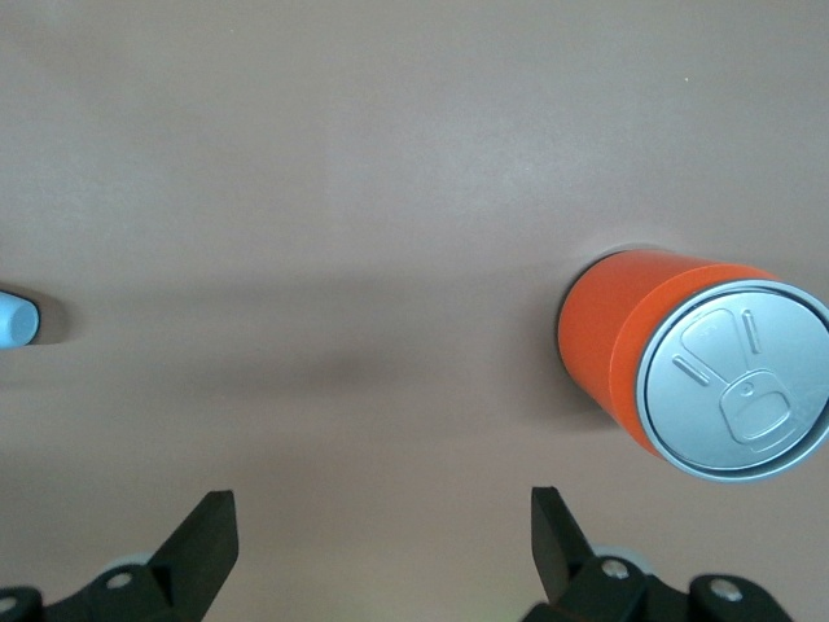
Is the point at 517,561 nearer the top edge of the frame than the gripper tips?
no
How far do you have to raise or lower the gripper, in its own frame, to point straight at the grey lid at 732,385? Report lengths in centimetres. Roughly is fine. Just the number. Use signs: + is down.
2
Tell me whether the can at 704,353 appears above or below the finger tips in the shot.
above
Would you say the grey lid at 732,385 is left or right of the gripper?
right
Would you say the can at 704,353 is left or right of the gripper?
right
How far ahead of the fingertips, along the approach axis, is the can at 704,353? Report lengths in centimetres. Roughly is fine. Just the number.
21
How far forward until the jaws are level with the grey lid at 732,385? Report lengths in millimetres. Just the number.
214
